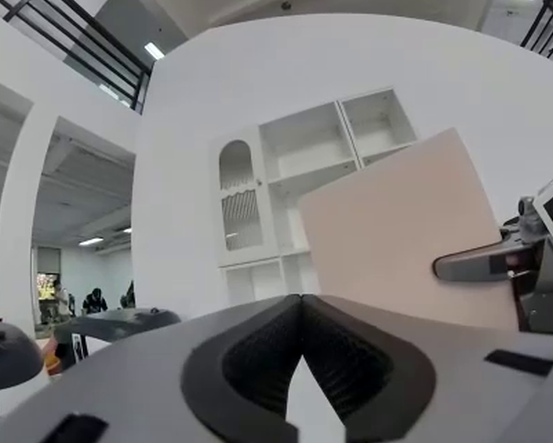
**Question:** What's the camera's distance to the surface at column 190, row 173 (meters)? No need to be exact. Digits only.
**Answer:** 1.3

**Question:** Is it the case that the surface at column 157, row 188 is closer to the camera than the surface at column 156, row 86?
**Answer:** Yes

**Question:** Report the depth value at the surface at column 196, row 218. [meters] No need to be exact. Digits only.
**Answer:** 1.3

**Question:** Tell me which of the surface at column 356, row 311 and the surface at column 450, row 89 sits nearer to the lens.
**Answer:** surface at column 356, row 311

